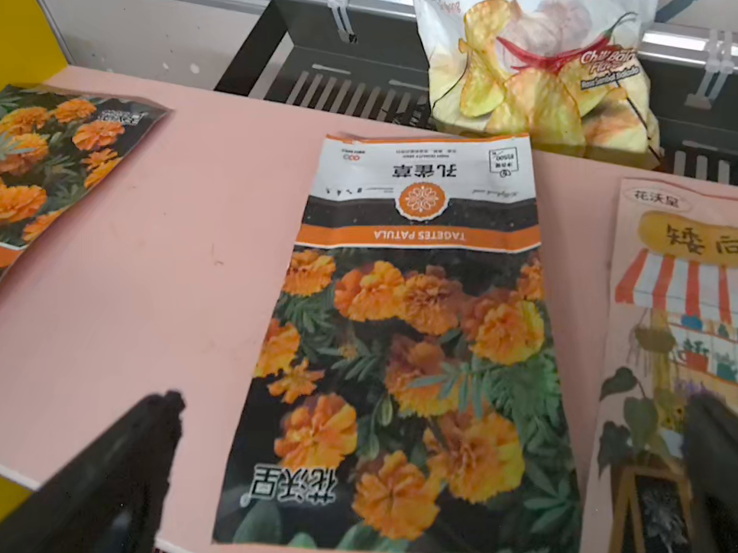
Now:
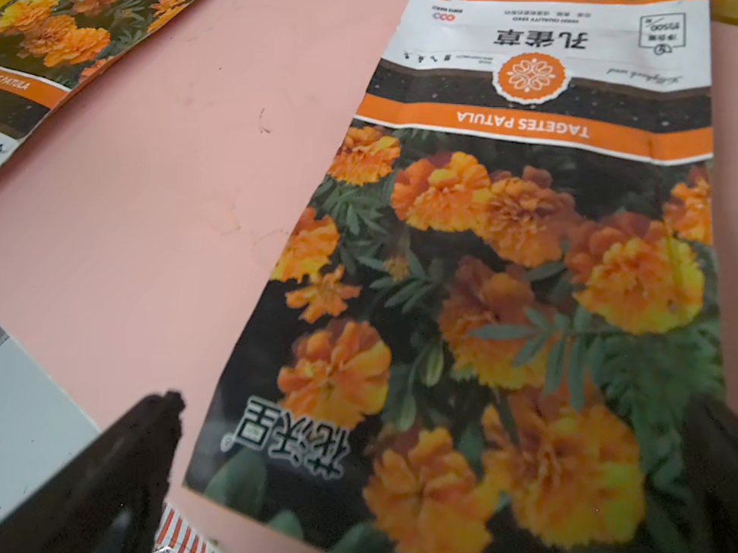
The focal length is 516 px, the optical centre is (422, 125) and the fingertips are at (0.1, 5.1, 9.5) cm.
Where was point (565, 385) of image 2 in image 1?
[471, 405]
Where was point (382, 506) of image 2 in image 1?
[366, 510]
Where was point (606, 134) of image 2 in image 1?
[476, 236]
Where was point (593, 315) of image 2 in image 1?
[482, 358]
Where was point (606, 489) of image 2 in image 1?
[502, 460]
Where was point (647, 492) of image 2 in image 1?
[525, 456]
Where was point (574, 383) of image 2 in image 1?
[476, 402]
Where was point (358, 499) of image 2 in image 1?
[349, 510]
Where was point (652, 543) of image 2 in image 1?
[531, 483]
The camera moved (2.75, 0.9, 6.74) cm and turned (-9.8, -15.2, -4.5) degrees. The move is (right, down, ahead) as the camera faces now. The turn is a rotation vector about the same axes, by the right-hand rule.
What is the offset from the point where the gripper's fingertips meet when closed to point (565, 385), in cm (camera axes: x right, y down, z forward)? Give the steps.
Same point in image 1: (471, 405)
Lens distortion: small, but non-square pixels can throw off triangulation
Estimated depth ~ 11.3 cm
Right of the camera ~ 3.1 cm
Down from the camera ~ 5.3 cm
From the fingertips = (right, down, depth) - fingertips = (3.1, 5.3, 11.3) - (0.1, 5.1, 9.5) = (3.0, 0.2, 1.8) cm
Between the fingers? no
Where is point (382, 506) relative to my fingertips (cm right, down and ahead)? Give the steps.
Same point in image 1: (366, 510)
Lens distortion: small
Without the rotation = (366, 510) rotated by (9.8, 15.2, 4.5) degrees = (479, 387)
Shift in y = 387 - 506 = -119 px
Pixels from centre = 387 - 125 = 262 px
Depth = (focal length * move down - pixels from centre * move ahead) / shift = (516 * 0.9 - 262 * 6.74) / (-119) = (464.4 - 1765.88) / (-119) = -1301.48 / (-119) = 10.9 cm
Right of the camera ~ -0.9 cm
Down from the camera ~ 7.5 cm
From the fingertips = (right, down, depth) - fingertips = (-0.9, 7.5, 10.9) - (0.1, 5.1, 9.5) = (-1.0, 2.4, 1.4) cm
Between the fingers? no
